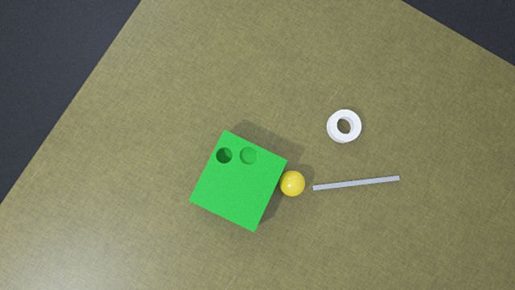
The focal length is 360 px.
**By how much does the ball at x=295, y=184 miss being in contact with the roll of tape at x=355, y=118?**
9 cm.

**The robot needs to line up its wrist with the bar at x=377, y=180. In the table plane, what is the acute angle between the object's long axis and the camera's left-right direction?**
7 degrees.

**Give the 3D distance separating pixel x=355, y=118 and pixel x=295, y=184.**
16 cm.

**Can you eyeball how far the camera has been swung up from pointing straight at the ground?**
9 degrees.

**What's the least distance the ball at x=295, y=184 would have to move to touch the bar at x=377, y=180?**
2 cm.

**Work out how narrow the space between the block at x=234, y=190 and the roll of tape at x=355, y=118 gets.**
10 cm.

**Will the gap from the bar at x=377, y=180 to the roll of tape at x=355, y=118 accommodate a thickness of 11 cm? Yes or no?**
No.

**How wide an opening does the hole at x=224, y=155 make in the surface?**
3 cm.

